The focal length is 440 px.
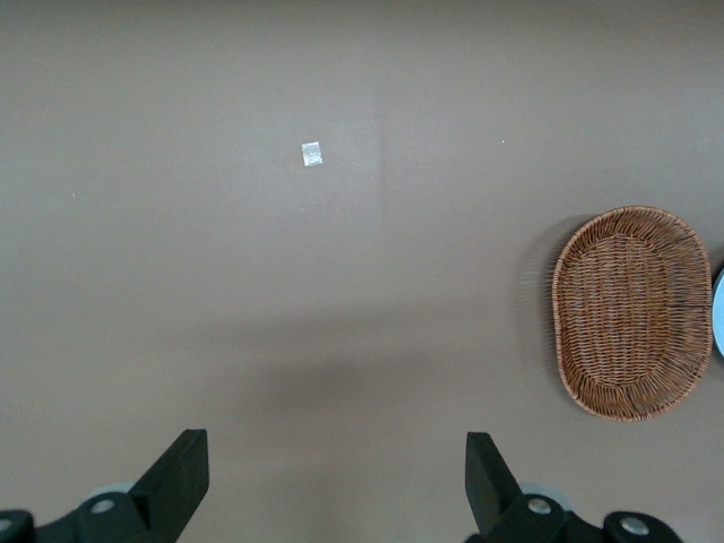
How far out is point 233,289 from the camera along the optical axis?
1.951ft

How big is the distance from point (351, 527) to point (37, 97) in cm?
72.0

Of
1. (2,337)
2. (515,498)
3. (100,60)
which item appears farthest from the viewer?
(100,60)

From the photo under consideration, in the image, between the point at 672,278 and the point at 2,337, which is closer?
the point at 2,337

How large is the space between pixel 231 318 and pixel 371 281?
19.8 centimetres

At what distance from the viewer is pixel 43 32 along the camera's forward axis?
0.55 meters

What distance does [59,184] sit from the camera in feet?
1.86

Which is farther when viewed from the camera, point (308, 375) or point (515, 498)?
point (308, 375)

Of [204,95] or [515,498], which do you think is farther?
[204,95]

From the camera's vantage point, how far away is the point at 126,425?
1.990ft

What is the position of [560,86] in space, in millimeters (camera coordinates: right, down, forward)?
(264, -258, 590)

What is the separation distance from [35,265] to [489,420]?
660mm

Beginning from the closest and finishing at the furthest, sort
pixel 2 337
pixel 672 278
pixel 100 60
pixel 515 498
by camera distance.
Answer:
pixel 515 498 < pixel 2 337 < pixel 100 60 < pixel 672 278

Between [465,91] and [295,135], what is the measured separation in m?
0.23

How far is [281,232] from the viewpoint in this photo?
58.9 centimetres

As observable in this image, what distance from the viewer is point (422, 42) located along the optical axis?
22.55 inches

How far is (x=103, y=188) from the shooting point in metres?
0.57

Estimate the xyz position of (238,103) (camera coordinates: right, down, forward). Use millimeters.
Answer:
(-165, -226, 568)

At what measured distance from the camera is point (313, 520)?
63.6cm

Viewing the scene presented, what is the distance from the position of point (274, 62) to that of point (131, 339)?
0.42m

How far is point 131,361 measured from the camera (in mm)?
598

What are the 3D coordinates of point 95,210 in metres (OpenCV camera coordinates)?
(-0.355, -0.087, 0.573)

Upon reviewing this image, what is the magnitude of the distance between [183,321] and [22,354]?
0.22 m
